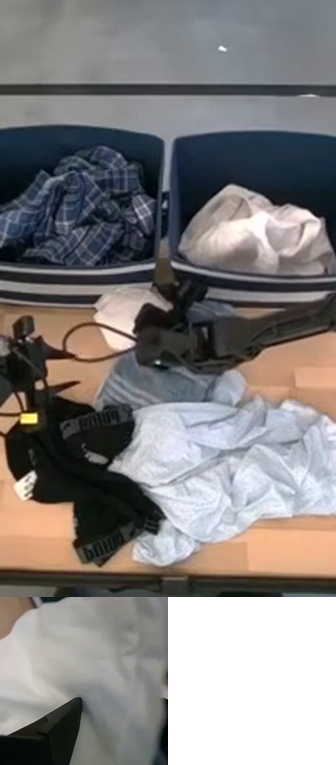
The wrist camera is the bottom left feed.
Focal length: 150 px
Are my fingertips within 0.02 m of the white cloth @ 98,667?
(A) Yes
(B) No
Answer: B
